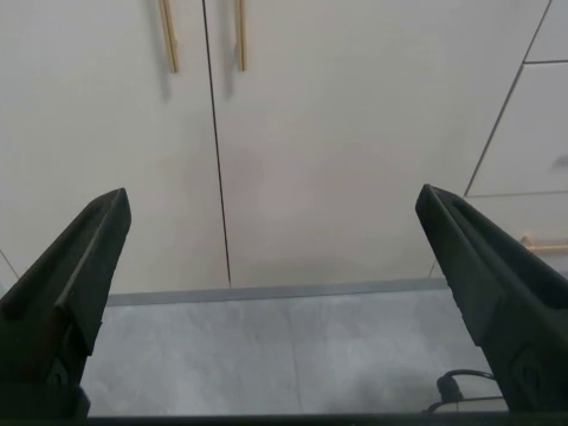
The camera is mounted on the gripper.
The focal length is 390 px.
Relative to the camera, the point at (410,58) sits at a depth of 50 centimeters.
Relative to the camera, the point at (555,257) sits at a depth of 82 centimeters.
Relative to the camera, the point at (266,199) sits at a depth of 63 centimeters.
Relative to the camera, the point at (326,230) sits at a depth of 69 centimeters.
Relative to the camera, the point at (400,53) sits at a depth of 50 centimeters.
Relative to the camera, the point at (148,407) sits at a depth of 69 centimeters.
